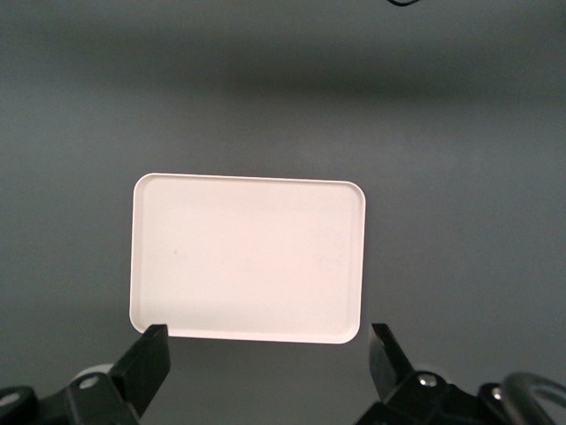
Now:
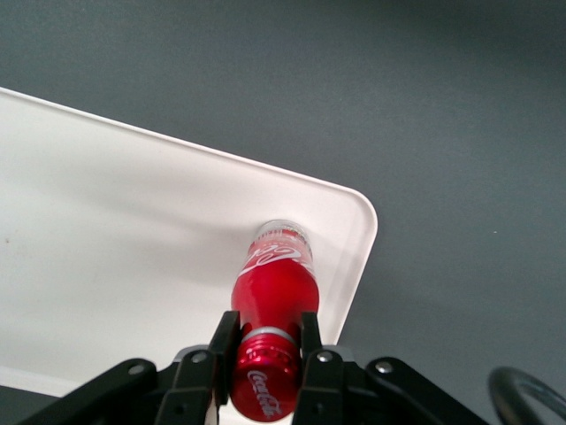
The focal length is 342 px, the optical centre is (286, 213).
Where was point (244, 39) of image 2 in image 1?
[272, 127]
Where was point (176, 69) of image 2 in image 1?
[243, 148]
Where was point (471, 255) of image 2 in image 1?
[419, 204]
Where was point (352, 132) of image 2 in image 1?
[334, 156]
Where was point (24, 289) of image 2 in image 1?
[184, 277]
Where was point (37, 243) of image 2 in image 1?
[188, 250]
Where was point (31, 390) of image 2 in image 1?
[194, 339]
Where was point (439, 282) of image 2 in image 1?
[406, 224]
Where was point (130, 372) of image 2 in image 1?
on the gripper
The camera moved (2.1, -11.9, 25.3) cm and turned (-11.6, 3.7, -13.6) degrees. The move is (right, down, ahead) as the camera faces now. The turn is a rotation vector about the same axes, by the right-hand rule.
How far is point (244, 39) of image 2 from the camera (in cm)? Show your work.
Match in image 1: (272, 127)
Lens distortion: small
With the camera's turn undone = (272, 127) rotated by (11.6, -3.7, 13.6) degrees = (279, 45)
Shift in x = 279 - 244 = 35 px
Pixels from centre = 279 - 286 = -7 px
Depth = (focal length · move right - pixels from centre · move ahead) / shift = (342 · 2.1 - (-7) · 25.3) / 35 = (718.2 - (-177.1)) / 35 = 895.3 / 35 = 25.6 cm
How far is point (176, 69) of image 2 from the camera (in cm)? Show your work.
Match in image 1: (243, 148)
Lens distortion: small
With the camera's turn undone = (243, 148) rotated by (11.6, -3.7, 13.6) degrees = (243, 60)
Shift in x = 243 - 176 = 67 px
Pixels from centre = 243 - 286 = -43 px
Depth = (focal length · move right - pixels from centre · move ahead) / shift = (342 · 2.1 - (-43) · 25.3) / 67 = (718.2 - (-1087.9)) / 67 = 1806.1 / 67 = 27.0 cm
